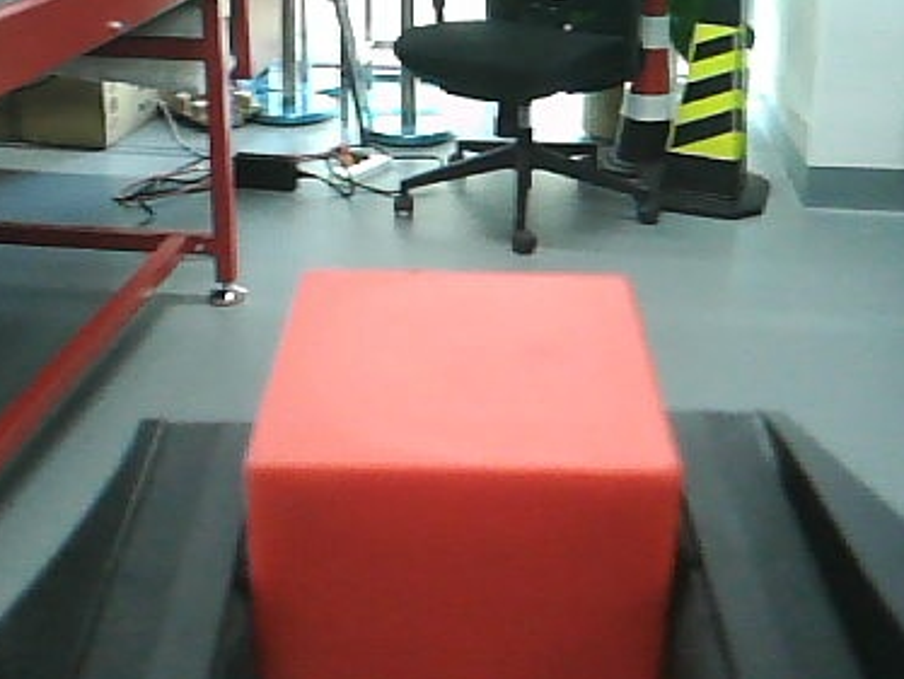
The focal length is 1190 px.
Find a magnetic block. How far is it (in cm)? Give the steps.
Location: (465, 486)
Edge pixels: (249, 524), (674, 531)
Apparent size = sqrt((674 - 249)^2 + (531 - 524)^2) = 425 px
Actual size: about 3.0 cm
Depth = focal length * actual size / apparent size = 1190 * 3.0 / 425 = 8.4 cm
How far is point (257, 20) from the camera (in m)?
2.670
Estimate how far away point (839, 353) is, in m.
2.175
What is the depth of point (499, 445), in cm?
9.2
